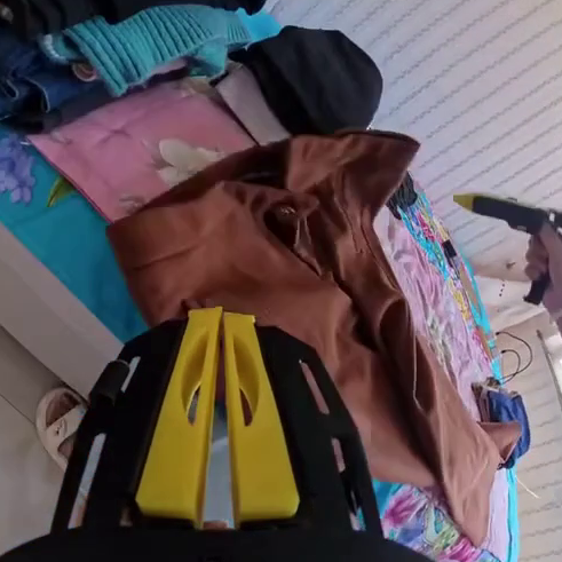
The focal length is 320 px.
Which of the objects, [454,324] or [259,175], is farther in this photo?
[454,324]

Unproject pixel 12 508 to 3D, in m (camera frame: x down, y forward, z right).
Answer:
(0.502, 0.432, -0.582)

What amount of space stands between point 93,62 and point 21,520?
866 mm

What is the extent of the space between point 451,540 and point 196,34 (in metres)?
1.029

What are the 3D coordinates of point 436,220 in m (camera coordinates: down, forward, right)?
(-0.403, 2.000, 1.022)

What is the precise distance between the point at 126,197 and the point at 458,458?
70.8cm

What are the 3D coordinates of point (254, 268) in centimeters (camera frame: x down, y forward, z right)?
(-1.4, 34.6, -2.8)

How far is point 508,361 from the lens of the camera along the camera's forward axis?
7.316 ft

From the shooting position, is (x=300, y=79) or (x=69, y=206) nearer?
(x=69, y=206)

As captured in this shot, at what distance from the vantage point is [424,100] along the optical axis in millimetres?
1907

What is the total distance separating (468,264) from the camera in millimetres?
2396

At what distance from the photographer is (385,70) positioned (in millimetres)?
1838

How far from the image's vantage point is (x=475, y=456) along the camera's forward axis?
0.588 m

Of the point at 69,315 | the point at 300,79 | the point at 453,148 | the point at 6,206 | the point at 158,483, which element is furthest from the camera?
the point at 453,148

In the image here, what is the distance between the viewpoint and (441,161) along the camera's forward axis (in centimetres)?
211.5

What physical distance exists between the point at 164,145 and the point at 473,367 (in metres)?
1.179

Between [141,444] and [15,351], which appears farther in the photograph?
[15,351]

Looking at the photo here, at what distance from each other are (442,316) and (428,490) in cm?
60.7

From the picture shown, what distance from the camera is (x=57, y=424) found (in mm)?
576

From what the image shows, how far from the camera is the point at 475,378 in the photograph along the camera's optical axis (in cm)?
105.3

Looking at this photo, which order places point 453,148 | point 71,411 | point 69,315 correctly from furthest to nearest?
point 453,148 > point 71,411 > point 69,315

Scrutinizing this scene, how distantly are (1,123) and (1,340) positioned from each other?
0.610 m

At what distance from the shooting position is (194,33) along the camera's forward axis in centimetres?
29.3
